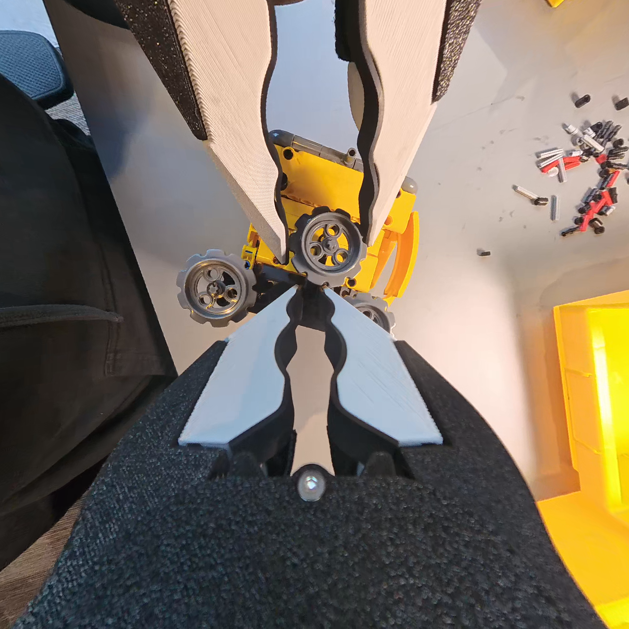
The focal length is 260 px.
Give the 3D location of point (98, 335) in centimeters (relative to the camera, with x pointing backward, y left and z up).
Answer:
(-22.2, 18.2, -1.8)

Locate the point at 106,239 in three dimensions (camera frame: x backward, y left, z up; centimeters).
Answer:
(-23.8, 18.8, 6.8)

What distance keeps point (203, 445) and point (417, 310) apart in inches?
9.93

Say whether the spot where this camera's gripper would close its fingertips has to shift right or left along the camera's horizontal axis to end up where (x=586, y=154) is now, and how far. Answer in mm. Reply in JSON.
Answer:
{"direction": "right", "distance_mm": 270}

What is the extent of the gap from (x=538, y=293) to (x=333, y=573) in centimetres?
33.9

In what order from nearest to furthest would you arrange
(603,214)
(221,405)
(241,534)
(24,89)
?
1. (241,534)
2. (221,405)
3. (603,214)
4. (24,89)

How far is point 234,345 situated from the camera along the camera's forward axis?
0.09 m

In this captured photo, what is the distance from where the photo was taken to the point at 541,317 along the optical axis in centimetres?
28.1

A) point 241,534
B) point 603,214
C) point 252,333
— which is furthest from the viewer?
point 603,214

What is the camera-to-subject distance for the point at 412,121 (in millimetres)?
95

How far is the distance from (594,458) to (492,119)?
0.34m

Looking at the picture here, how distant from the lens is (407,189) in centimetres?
15.9

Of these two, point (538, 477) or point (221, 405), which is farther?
point (538, 477)

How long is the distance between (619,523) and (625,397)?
0.13 m

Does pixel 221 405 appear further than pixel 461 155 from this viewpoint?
No

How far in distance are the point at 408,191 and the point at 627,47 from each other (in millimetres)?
327

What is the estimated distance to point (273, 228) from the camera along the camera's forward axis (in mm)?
115

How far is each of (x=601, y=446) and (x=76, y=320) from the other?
0.46m

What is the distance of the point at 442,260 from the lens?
10.63 inches

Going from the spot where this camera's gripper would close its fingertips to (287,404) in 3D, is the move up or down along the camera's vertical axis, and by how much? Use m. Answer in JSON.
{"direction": "down", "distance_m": 0.039}

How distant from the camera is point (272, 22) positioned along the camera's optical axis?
71mm

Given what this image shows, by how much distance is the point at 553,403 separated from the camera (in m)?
0.29

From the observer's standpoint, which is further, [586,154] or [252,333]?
[586,154]

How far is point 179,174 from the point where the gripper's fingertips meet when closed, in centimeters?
19.8

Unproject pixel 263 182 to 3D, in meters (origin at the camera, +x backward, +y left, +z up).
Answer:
(-0.100, 0.020, 0.050)

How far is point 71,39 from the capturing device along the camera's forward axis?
232mm

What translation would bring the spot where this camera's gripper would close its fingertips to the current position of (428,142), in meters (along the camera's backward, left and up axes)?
(-0.105, -0.112, 0.154)
